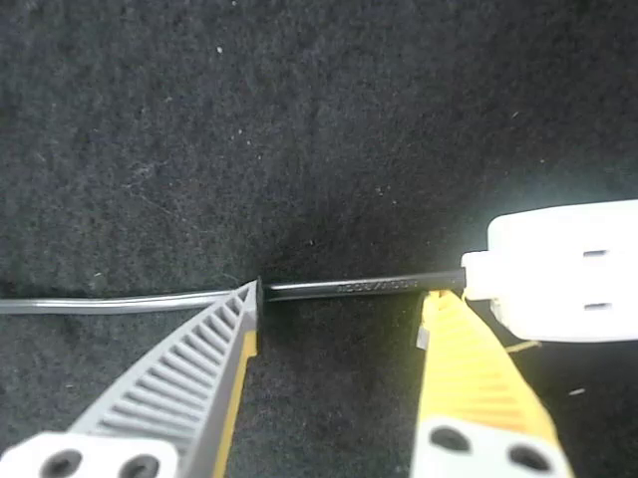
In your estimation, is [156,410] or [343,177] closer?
[156,410]

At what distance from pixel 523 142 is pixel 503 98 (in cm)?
1.2

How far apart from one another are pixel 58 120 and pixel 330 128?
2.81 inches

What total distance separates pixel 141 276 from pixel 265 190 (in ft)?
0.14

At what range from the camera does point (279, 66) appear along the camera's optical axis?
0.373ft

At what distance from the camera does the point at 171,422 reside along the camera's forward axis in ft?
0.26

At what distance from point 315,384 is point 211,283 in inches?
1.58

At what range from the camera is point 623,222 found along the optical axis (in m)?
0.09

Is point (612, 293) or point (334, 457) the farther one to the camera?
point (334, 457)

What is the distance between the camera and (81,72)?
117mm

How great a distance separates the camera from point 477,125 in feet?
0.37

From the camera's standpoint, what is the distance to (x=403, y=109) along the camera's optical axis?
113mm

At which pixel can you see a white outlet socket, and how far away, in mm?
[558,270], 96 mm

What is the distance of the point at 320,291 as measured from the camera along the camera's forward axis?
12.0cm

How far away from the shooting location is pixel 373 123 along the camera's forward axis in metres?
0.11

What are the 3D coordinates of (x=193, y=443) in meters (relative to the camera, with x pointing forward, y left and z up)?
(0.074, 0.019, -0.035)

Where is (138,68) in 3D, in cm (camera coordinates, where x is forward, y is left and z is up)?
(11.6, 4.3, 4.2)
